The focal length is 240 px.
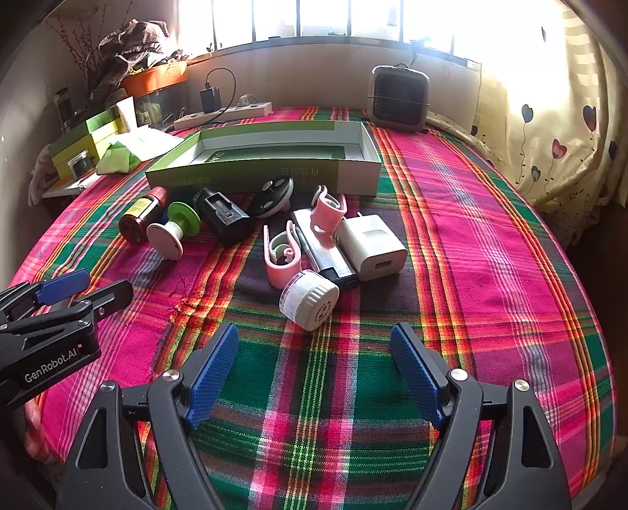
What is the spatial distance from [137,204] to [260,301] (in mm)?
145

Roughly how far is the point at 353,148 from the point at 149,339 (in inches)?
12.28

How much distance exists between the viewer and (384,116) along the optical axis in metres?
0.389

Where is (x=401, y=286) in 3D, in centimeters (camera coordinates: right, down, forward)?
(5.5, 1.4, 14.3)

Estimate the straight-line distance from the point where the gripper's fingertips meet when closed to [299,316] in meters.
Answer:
0.023

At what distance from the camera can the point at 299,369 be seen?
109 mm

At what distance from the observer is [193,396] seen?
0.203ft

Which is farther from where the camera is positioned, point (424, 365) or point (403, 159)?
point (403, 159)

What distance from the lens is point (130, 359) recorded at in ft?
0.346

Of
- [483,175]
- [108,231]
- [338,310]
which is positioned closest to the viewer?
[338,310]

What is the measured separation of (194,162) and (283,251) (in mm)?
247

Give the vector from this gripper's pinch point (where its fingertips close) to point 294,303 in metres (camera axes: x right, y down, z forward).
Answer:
(-0.010, -0.018, -0.017)

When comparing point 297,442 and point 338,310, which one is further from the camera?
point 338,310

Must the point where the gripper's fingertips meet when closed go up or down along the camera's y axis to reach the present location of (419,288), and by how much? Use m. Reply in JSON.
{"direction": "up", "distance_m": 0.021}

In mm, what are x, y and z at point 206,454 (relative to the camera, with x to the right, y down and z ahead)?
(-48, 87, 76)

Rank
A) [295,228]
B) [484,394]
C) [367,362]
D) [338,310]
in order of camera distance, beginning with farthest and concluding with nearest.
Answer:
[295,228] > [338,310] > [367,362] > [484,394]

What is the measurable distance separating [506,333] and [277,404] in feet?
0.467

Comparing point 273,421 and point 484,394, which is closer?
point 484,394

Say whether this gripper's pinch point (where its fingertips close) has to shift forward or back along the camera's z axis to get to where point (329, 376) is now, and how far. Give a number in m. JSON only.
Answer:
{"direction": "back", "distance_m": 0.023}

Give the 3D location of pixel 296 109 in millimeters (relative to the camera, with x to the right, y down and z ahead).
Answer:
(-40, -390, 524)

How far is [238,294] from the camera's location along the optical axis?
0.141m

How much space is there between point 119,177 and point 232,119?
11.86 inches

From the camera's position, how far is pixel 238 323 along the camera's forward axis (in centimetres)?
12.7

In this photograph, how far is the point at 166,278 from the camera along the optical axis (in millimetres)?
150

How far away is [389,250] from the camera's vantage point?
13.7 centimetres

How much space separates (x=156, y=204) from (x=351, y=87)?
0.597 m

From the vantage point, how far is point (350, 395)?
10.0 cm
